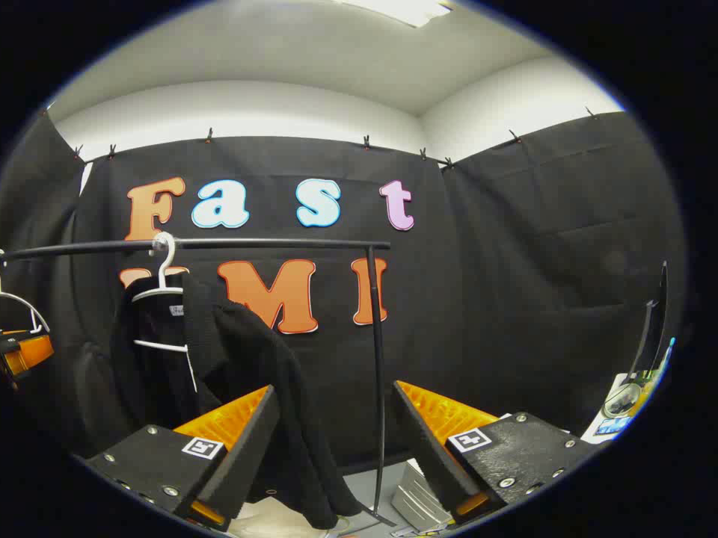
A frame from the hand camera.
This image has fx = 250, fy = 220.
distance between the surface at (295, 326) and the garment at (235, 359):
0.688 m
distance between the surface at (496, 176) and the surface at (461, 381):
1.392 m
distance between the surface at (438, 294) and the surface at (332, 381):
0.737 m
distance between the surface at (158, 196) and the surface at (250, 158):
0.473 m
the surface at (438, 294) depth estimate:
1.234 m
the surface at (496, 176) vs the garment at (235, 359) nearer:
the garment at (235, 359)
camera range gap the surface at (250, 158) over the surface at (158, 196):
0.198 m
